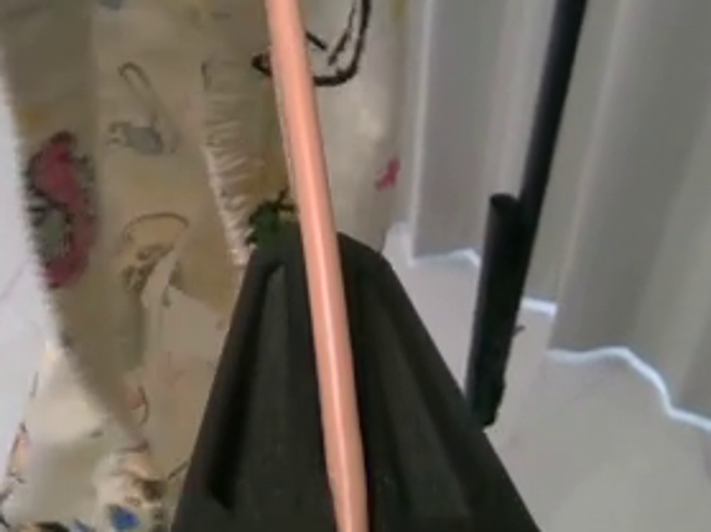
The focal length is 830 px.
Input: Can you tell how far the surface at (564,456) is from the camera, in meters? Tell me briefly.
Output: The depth of the surface at (564,456) is 1.44 metres.
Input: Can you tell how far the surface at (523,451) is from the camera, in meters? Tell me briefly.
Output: The depth of the surface at (523,451) is 1.44 metres.
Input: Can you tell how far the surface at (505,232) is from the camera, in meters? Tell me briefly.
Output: The depth of the surface at (505,232) is 0.73 metres.
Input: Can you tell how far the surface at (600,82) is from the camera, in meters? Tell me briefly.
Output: The depth of the surface at (600,82) is 1.37 metres.
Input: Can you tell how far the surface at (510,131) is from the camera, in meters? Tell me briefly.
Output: The depth of the surface at (510,131) is 1.52 metres.
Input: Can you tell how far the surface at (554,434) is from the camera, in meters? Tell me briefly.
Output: The depth of the surface at (554,434) is 1.48 metres.
